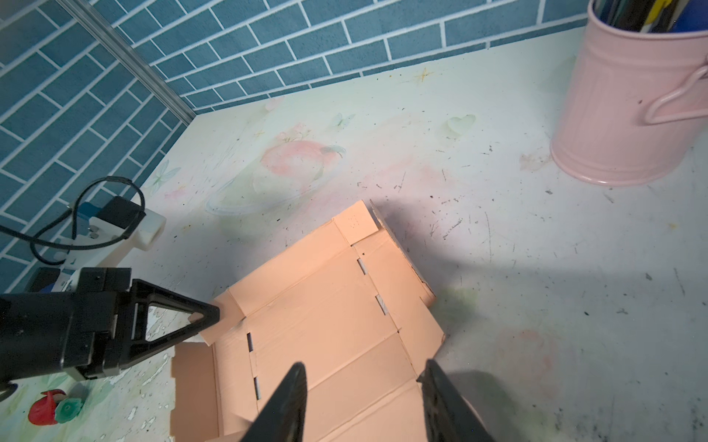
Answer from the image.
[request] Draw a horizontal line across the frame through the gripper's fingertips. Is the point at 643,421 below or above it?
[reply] below
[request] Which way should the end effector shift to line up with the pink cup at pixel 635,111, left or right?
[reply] right
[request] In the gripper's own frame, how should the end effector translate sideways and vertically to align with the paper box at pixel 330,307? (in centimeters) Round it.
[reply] left by 3, down by 9
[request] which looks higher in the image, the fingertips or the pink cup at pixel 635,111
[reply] the pink cup at pixel 635,111
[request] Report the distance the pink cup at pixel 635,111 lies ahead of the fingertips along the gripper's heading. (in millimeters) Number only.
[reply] 123
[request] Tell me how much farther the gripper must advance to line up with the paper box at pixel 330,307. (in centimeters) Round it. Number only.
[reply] 13
